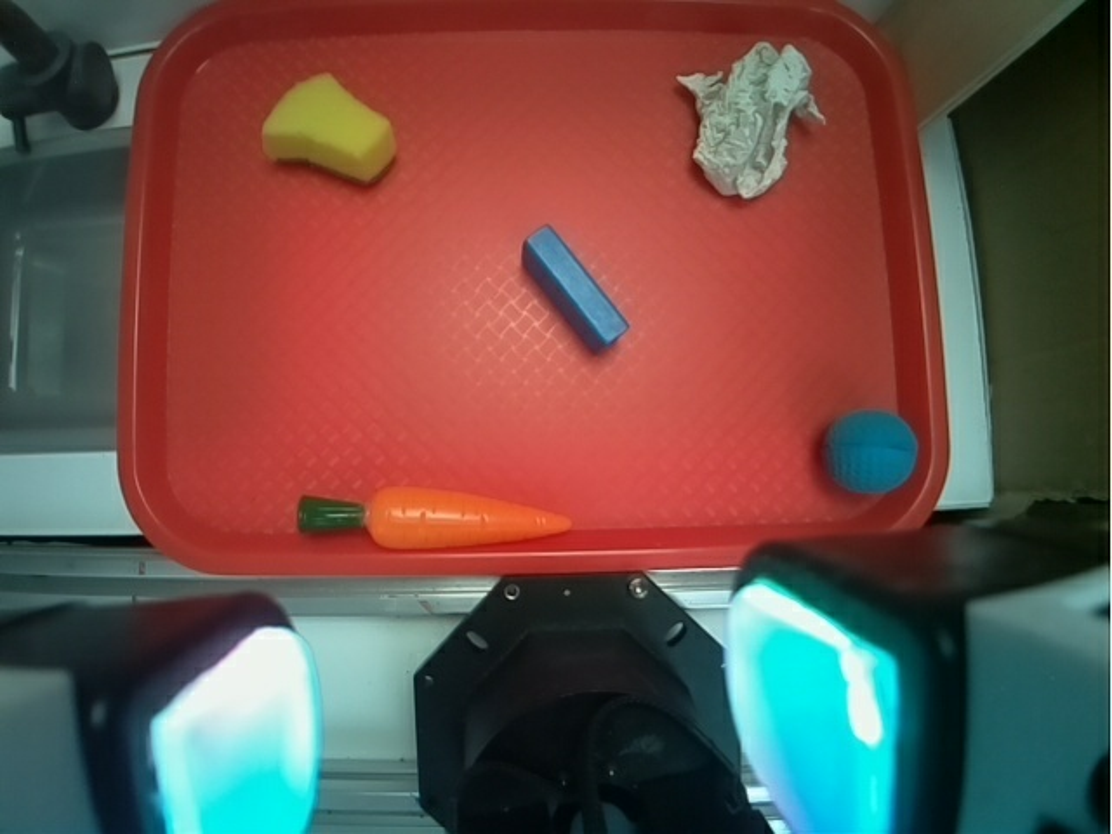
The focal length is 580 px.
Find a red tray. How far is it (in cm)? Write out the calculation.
Pixel: (520, 539)
Endpoints: (125, 287), (933, 287)
Size in pixels = 933 - 125 = 808 px
True size: about 42.1 cm
Distance from the camera = focal length * true size / size in pixels = 580 * 42.1 / 808 = 30.2 cm
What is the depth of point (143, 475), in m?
0.280
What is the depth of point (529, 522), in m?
0.275
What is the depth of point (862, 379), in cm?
30.3
